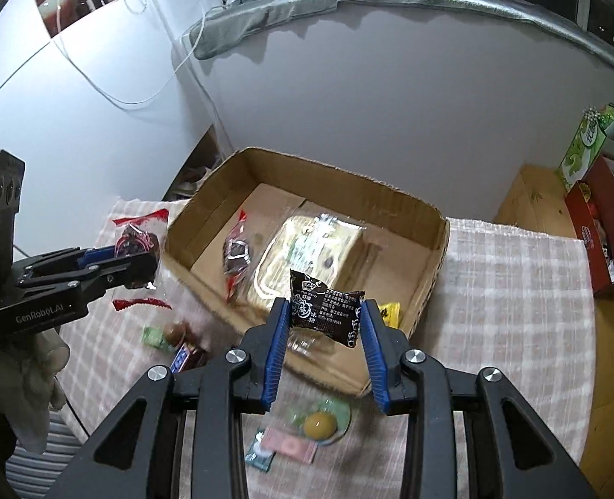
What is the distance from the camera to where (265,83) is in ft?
1.923

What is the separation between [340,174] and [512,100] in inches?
22.11

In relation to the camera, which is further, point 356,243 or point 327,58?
point 327,58

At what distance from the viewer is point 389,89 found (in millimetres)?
521

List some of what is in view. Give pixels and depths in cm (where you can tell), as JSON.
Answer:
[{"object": "red-ended packet", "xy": [237, 256], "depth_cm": 25.6}, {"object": "small dark brown candy packet", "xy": [325, 311], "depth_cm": 12.1}, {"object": "red box", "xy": [611, 232]}, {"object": "yellow sweet", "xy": [320, 424], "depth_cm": 18.8}, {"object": "large cracker pack", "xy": [312, 243], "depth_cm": 24.7}, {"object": "pink wrapper", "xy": [290, 444], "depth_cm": 18.8}]

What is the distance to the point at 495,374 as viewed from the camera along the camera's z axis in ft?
0.197

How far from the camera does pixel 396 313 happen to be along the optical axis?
21.7 cm

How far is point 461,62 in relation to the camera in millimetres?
392

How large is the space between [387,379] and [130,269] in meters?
0.164

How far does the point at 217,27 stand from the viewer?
442 millimetres

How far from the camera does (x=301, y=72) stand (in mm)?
541

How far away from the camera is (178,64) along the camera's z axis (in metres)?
0.531

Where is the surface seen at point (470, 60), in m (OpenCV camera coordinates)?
(0.353, -0.413, 0.378)

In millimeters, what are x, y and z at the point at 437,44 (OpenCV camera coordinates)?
(270, -435, 380)

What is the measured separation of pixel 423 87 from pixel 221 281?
1.932 feet

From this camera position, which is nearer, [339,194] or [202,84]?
[339,194]

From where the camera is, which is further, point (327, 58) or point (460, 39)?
point (327, 58)

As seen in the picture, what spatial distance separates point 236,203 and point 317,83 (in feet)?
1.419
